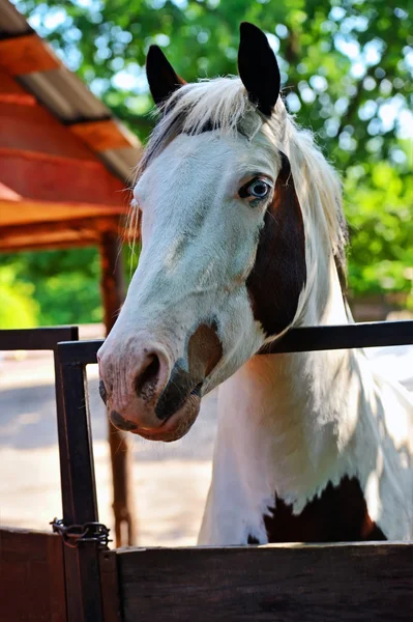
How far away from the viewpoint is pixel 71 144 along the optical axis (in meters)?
4.23

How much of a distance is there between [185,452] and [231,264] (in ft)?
21.3

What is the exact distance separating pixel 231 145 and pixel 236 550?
974 mm

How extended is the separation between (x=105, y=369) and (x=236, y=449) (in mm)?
795

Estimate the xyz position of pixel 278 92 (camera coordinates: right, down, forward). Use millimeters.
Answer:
(194, -582, 1882)

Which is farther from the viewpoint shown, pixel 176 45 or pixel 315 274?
pixel 176 45

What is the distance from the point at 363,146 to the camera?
914cm

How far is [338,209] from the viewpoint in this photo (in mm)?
2201

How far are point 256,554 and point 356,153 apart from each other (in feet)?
26.4

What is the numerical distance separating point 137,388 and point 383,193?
35.5 ft

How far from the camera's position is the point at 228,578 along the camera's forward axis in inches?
64.6

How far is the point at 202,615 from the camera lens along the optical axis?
5.41 ft

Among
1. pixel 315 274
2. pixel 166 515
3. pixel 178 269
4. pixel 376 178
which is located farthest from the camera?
pixel 376 178

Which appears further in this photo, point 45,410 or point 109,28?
point 45,410

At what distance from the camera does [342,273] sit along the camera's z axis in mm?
2289

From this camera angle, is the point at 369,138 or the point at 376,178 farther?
the point at 376,178

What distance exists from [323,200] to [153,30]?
20.9 ft

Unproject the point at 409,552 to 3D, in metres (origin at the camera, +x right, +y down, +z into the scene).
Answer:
(0.45, 0.54, 1.57)

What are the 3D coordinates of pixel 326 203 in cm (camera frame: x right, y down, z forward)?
(37, -33, 214)

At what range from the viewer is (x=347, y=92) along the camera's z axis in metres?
9.47

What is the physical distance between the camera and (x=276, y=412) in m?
1.97

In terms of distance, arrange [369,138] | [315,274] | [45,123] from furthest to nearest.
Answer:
[369,138], [45,123], [315,274]

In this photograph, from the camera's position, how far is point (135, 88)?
34.3ft
